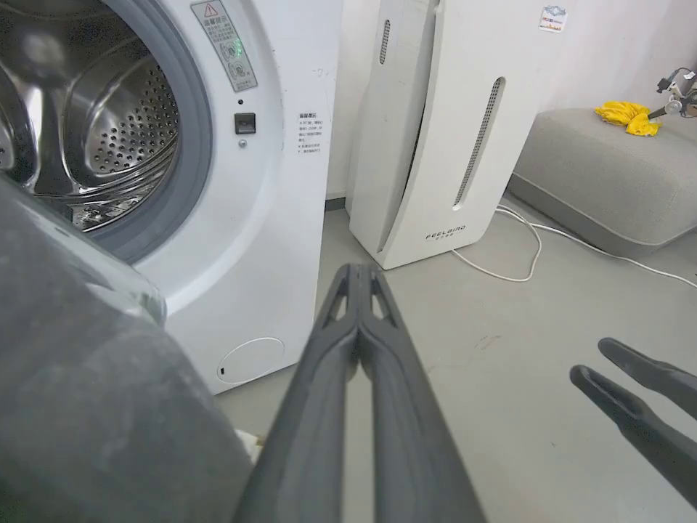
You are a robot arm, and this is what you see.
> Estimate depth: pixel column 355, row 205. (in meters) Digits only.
0.994
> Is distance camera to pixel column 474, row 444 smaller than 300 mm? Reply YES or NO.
NO
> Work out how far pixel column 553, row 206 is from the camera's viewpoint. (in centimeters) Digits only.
123.2
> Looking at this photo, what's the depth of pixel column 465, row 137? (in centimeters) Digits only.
73.4
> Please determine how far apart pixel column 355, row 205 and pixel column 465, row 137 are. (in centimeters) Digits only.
36.1
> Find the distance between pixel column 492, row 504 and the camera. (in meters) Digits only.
0.541
